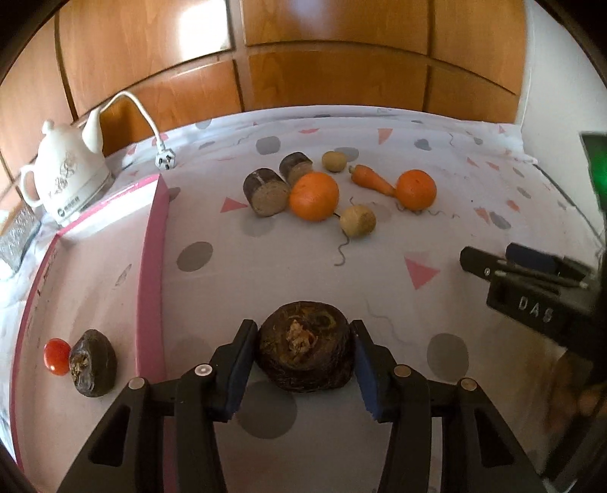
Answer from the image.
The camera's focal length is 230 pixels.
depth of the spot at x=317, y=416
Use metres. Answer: 0.094
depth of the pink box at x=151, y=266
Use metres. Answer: 0.138
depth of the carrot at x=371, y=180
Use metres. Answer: 0.214
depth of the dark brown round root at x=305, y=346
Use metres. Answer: 0.092
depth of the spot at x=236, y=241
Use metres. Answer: 0.173
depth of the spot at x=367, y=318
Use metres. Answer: 0.129
